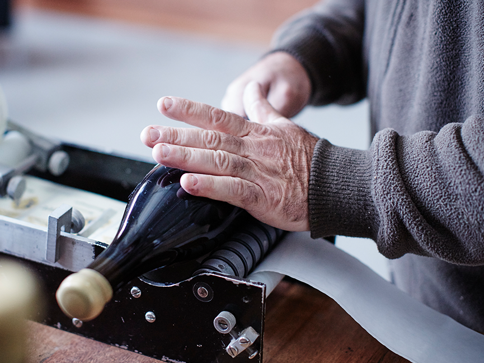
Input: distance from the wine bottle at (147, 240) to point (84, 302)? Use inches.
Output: Roughly 5.1 in
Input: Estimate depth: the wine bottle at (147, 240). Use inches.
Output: Roughly 25.8 in
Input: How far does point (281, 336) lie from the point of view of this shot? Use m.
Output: Roughly 0.716 m
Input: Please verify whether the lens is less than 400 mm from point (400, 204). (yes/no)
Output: No
